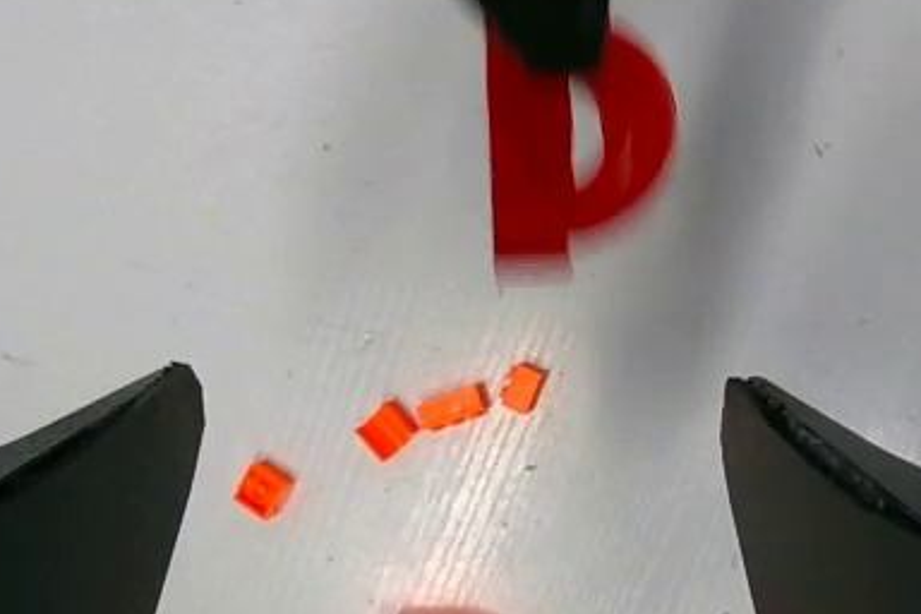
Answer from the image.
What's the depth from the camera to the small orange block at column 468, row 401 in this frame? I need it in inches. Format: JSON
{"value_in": 13.3}

